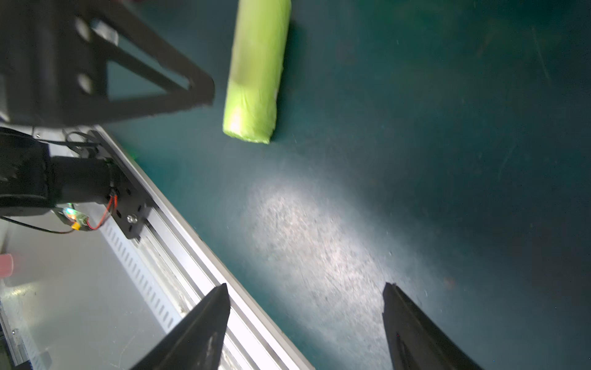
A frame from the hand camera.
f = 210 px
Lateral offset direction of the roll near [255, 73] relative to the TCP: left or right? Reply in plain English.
In the photo, the roll near [255, 73] is found to the left of the gripper.

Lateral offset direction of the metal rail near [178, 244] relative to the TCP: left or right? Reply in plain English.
In the photo, the metal rail near [178, 244] is found to the left of the gripper.

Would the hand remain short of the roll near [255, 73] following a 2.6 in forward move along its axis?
yes

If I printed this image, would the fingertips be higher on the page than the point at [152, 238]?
No.

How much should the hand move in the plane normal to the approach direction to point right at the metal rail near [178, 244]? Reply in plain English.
The alignment correction needed for the metal rail near [178, 244] in gripper coordinates is 6.7 in left and 4.2 in down.

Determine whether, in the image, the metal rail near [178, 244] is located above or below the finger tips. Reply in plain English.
In the image, the metal rail near [178, 244] is above the finger tips.

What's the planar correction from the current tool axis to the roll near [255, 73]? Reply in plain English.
The in-plane displacement from the gripper axis to the roll near [255, 73] amounts to 1.8 in left and 3.4 in up.

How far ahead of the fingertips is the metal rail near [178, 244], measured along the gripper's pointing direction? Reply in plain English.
For the fingertips to be even with the metal rail near [178, 244], the arm must advance 6.0 in.

